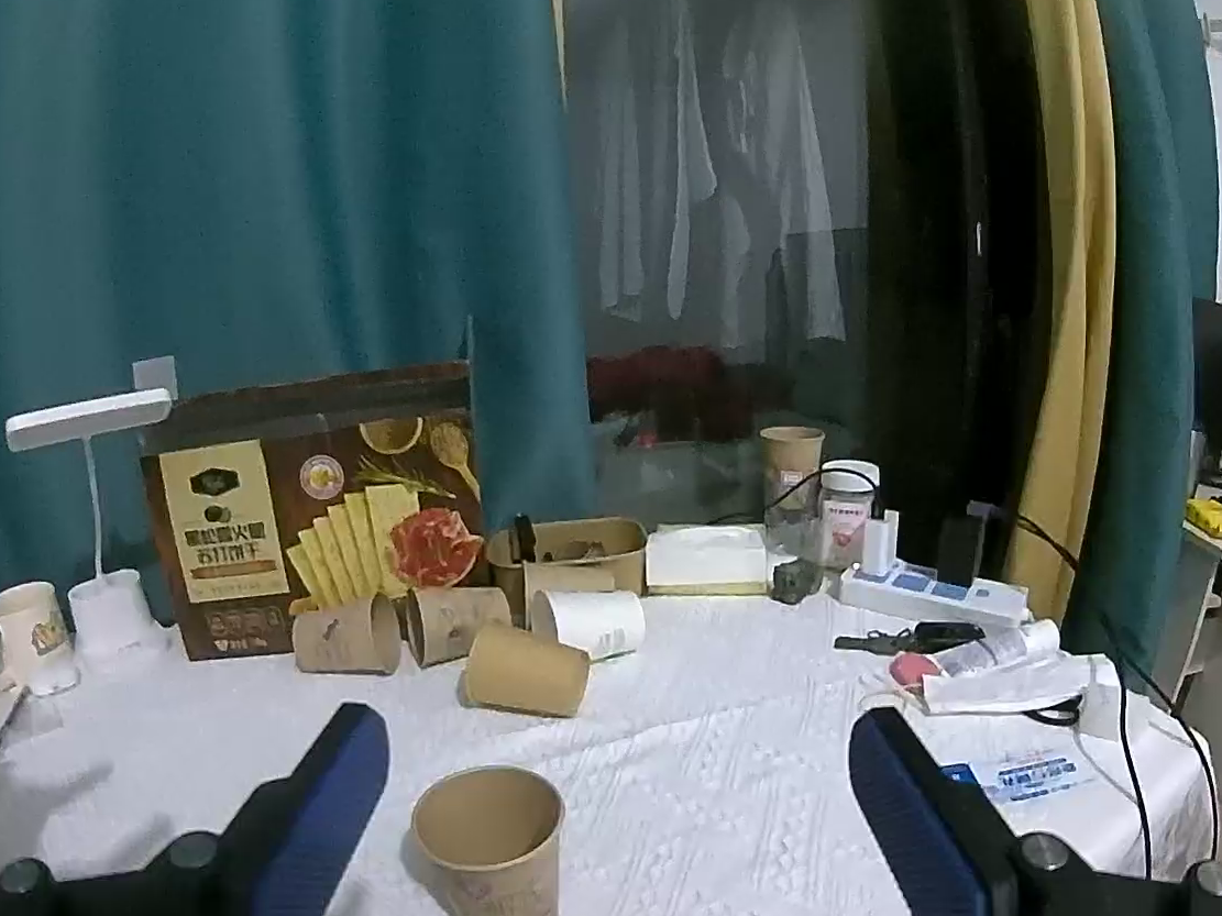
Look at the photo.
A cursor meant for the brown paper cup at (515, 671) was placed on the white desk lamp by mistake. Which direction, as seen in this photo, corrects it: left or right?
Right.

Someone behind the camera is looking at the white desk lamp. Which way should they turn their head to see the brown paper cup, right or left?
Right.

